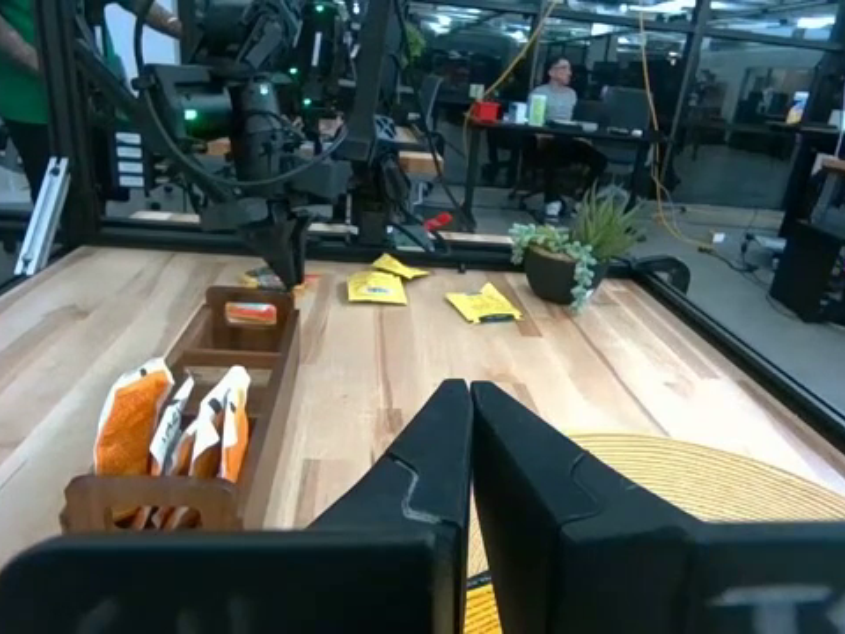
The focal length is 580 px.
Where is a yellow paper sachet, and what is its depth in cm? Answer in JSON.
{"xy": [375, 287], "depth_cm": 65.2}
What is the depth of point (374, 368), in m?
0.498
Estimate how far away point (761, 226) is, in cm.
456.5
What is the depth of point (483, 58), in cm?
423.2
